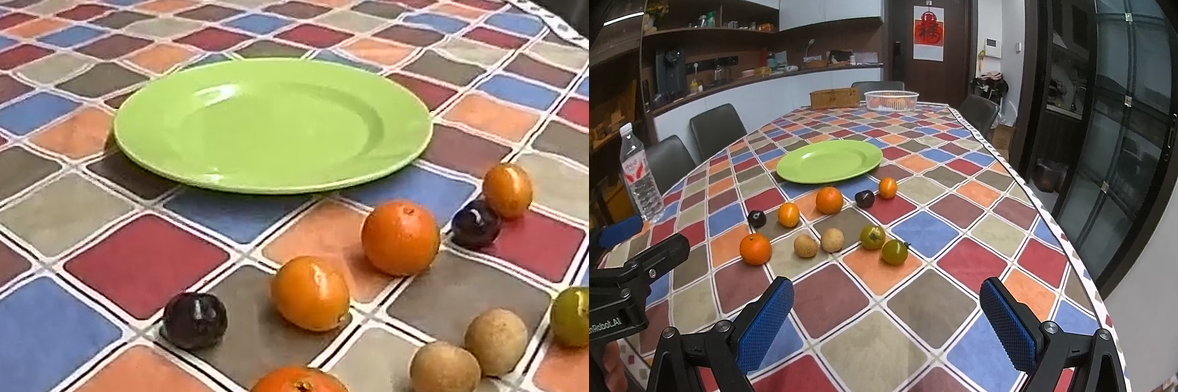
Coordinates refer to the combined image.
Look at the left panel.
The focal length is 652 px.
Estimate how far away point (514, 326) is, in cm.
26.4
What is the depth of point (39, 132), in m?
0.483
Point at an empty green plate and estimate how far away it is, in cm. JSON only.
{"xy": [272, 130], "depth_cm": 46.6}
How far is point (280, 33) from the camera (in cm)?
68.2
